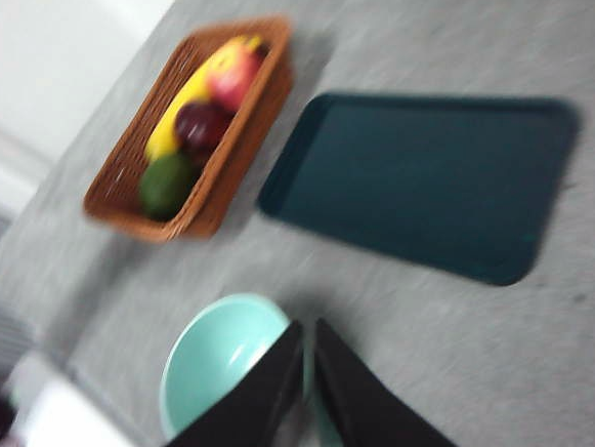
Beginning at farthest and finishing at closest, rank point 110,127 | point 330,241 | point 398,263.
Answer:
point 110,127 → point 330,241 → point 398,263

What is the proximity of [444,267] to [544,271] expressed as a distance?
6.6 cm

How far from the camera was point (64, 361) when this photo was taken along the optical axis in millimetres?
531

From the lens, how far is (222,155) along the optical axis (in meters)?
0.454

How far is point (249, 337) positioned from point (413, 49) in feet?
1.091

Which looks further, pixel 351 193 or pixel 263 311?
pixel 351 193

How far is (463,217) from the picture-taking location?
35.7cm

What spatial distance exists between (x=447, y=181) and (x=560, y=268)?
111 mm

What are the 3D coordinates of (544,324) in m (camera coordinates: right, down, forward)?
(0.159, 0.065, 0.296)

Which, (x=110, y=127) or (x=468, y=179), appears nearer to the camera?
(x=468, y=179)

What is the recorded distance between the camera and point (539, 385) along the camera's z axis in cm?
28.2

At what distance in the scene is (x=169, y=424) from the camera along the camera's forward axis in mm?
343

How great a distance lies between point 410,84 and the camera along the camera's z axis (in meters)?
0.458

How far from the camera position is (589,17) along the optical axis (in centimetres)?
38.9

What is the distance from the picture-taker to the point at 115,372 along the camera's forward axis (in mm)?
480

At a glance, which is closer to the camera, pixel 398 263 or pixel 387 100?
pixel 398 263

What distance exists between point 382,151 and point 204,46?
317mm

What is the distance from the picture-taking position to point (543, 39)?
402 millimetres

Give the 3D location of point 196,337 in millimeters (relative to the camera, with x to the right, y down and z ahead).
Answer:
(-83, 94, 382)

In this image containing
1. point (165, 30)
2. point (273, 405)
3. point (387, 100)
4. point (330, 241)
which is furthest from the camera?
point (165, 30)

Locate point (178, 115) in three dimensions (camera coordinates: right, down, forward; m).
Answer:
(-0.132, -0.120, 0.517)

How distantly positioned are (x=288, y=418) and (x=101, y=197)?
52.4 centimetres

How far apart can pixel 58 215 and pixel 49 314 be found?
0.563 feet
